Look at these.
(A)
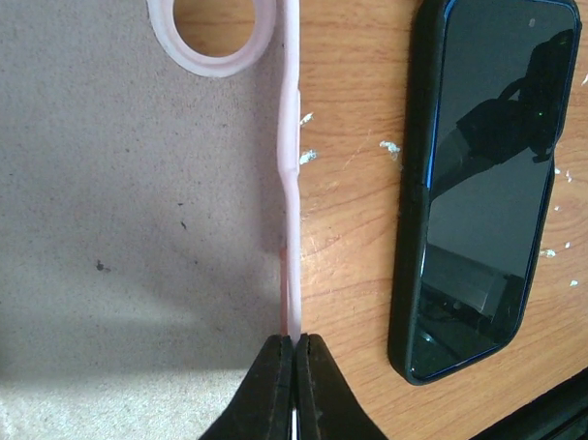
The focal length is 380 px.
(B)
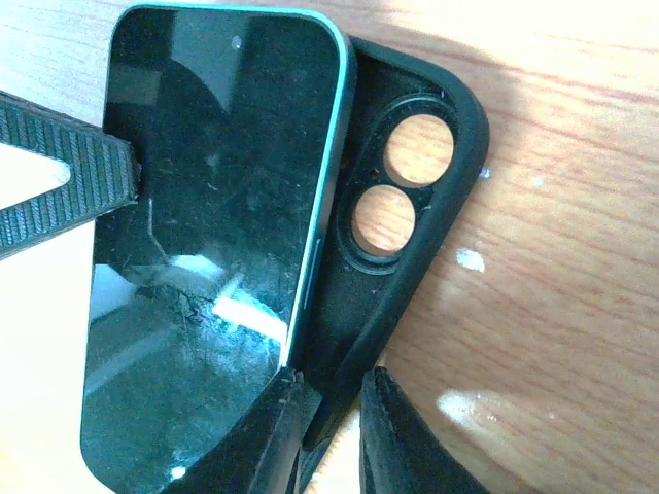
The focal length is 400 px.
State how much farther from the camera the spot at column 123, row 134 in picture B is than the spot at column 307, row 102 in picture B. Roughly 2.7 cm.
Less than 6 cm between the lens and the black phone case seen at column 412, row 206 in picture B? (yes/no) no
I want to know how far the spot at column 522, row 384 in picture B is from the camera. Somewhere near 7.9 cm.
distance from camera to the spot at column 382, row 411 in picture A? 17.1 cm or so.
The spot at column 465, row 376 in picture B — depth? Roughly 8.6 cm from the viewpoint.
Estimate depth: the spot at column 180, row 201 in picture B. The depth is 10.8 cm.
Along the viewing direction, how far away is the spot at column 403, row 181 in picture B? Depth: 9.2 cm.
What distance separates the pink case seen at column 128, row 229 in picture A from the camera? Close to 9.5 cm.
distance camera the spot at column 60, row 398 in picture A The depth is 9.9 cm.
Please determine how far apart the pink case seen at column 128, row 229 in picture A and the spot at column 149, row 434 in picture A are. Roughly 6.6 cm in a straight line.
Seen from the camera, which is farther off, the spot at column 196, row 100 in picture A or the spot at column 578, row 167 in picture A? The spot at column 578, row 167 in picture A is further.
